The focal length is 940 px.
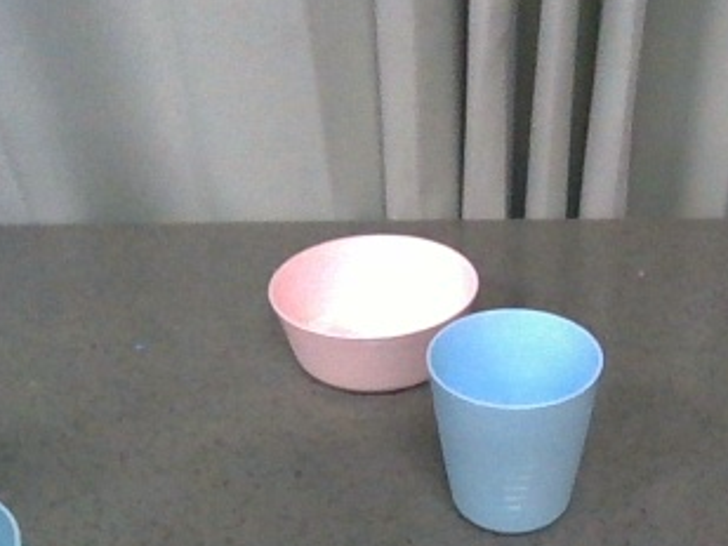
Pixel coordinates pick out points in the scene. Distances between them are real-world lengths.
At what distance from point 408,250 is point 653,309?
6.49 inches

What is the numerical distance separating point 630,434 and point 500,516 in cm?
10.8

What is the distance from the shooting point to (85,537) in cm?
44.2

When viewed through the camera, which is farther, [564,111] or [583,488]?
[564,111]

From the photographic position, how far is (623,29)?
64.2cm

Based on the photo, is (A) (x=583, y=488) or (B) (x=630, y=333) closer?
(A) (x=583, y=488)

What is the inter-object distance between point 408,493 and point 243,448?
0.314 ft

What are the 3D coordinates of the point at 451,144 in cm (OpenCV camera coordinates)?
(6.7, -9.6, 71.8)

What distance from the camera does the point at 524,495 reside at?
40.2cm

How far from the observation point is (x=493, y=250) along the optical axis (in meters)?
0.693

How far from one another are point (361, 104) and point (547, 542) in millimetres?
393

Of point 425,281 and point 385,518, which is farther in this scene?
point 425,281

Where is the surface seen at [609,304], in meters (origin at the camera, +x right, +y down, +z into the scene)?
(0.162, 0.021, 0.610)

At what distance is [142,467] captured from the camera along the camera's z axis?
48.8 cm

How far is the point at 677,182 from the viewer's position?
2.376ft

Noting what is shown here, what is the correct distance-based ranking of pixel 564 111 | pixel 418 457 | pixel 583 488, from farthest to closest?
pixel 564 111 > pixel 418 457 > pixel 583 488

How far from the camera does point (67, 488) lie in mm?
476

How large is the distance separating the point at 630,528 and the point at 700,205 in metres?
0.380

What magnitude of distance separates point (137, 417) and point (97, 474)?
0.049 metres

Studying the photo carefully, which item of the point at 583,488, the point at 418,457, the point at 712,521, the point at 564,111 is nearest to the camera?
the point at 712,521

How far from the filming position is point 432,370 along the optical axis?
401 mm

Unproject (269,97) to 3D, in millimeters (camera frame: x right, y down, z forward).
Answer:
(-66, -126, 711)

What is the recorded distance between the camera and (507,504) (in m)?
0.407
